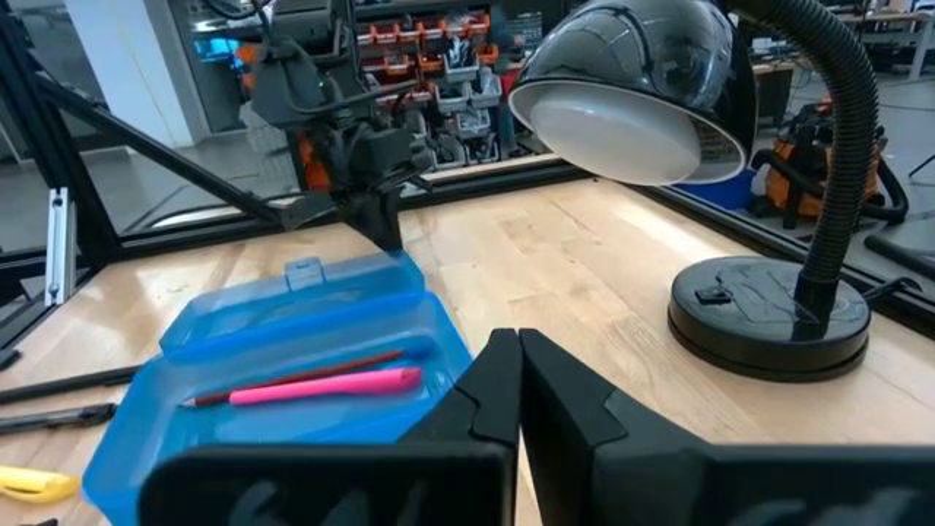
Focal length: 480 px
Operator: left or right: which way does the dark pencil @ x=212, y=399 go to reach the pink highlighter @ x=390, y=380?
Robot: Right.
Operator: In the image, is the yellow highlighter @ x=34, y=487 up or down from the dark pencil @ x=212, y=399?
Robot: Down.
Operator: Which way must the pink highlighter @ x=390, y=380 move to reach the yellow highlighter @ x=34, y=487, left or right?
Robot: Left.
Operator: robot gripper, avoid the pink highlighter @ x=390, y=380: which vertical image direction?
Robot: Up.
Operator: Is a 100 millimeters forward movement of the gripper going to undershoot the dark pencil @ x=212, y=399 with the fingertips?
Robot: Yes.
